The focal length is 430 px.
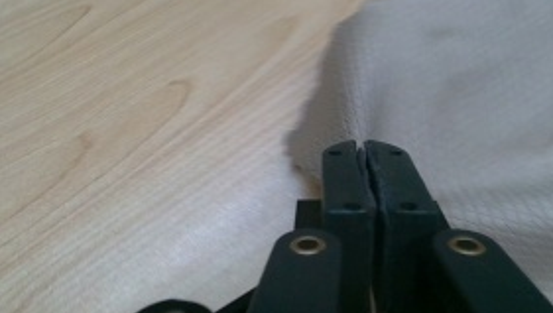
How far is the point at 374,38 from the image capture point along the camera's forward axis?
0.521ft

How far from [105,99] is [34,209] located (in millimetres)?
47

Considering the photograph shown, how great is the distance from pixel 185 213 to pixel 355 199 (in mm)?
82

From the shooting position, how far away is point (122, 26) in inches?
7.42

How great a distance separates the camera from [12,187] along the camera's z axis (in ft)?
0.540

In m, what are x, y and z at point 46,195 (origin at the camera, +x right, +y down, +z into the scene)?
(-0.082, 0.014, 0.161)

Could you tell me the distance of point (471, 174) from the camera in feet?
0.422

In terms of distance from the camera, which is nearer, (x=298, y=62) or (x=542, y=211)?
(x=542, y=211)

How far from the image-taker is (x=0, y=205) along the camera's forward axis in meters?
0.162

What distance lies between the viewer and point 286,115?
0.158 meters

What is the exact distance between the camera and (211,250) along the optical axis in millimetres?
143

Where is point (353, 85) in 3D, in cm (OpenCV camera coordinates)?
(2.6, -2.4, 14.2)

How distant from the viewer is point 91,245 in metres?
0.150

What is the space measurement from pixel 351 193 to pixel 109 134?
11.4 centimetres

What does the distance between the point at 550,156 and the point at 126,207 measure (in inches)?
5.59

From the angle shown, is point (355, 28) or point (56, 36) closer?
point (355, 28)

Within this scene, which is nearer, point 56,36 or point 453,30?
point 453,30

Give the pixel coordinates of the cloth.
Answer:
(540, 95)
